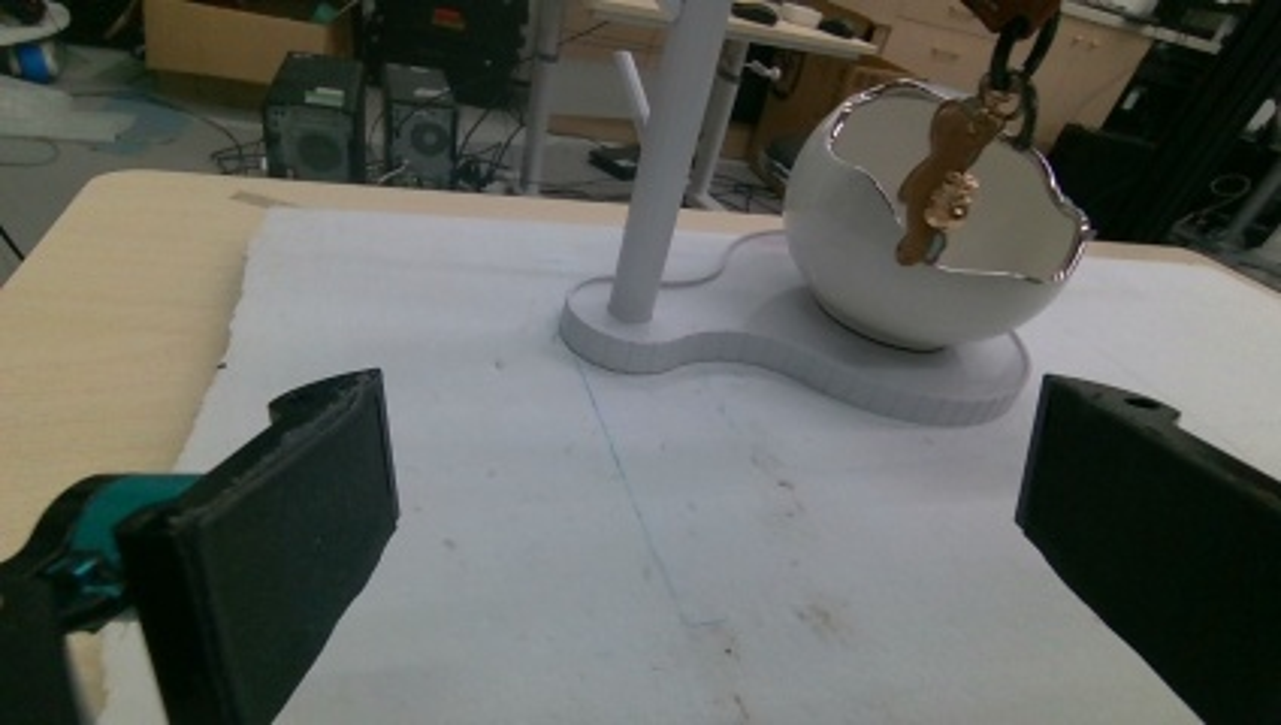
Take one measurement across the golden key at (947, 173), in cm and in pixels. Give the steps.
Real size ≈ 2.1 cm
Edge pixels: (924, 162), (975, 187)
Size in pixels = √((975 - 924)² + (187 - 162)²) = 57 px
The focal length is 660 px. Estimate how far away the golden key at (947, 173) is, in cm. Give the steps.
Depth = focal length · real size / size in pixels = 660 · 2.1 / 57 = 24.3 cm
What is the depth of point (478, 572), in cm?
19.0
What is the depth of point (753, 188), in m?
2.50
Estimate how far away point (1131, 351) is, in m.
0.41
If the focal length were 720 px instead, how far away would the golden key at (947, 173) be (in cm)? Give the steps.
Depth = focal length · real size / size in pixels = 720 · 2.1 / 57 = 26.5 cm
